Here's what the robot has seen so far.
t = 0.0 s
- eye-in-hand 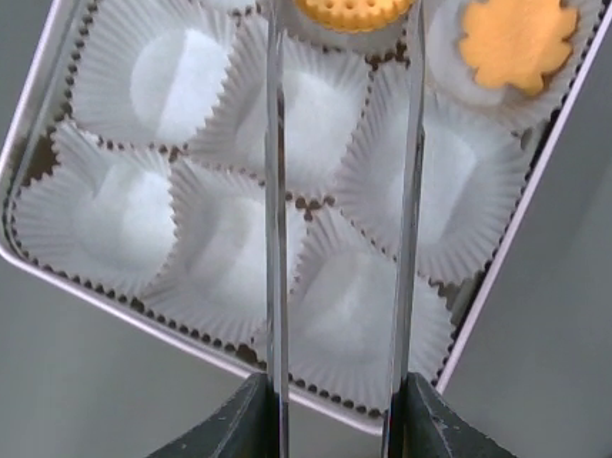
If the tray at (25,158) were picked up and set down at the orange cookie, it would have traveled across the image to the right.
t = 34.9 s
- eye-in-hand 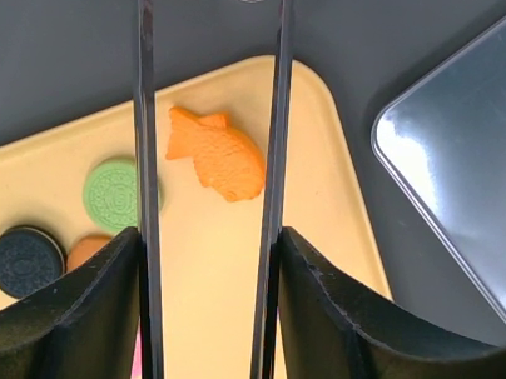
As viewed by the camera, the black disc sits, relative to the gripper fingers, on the left.
